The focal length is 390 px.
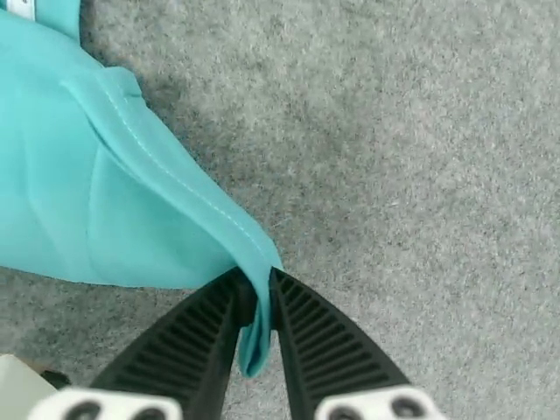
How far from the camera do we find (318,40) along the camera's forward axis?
223 millimetres

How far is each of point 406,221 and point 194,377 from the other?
211mm

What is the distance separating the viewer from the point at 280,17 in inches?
8.34

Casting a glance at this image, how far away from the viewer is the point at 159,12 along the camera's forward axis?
0.186 m

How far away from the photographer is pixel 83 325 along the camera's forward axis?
18.6cm

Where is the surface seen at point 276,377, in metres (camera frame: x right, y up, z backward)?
(-0.008, -0.100, -0.237)

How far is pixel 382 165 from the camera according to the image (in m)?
0.253

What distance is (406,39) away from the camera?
25.0 centimetres

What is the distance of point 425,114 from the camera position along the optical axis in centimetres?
26.4

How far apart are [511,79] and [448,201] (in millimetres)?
108

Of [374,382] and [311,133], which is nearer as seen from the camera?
[374,382]

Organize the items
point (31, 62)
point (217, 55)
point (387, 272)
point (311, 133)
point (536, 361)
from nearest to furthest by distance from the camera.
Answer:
point (31, 62) < point (217, 55) < point (311, 133) < point (387, 272) < point (536, 361)

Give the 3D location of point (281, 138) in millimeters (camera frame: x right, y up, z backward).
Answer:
(-4, 40, -220)

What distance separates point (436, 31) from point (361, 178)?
0.110 m

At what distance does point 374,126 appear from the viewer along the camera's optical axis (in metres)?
0.247

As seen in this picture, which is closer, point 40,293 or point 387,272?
point 40,293

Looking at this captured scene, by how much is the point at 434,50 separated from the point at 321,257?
0.155 m

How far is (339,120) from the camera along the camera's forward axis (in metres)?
0.235

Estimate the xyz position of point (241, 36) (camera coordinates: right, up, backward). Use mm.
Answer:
(-25, 90, -204)

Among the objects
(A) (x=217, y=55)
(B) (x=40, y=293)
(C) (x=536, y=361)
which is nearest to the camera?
(B) (x=40, y=293)

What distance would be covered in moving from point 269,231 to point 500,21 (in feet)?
0.754

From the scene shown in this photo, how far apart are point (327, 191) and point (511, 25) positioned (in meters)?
0.195
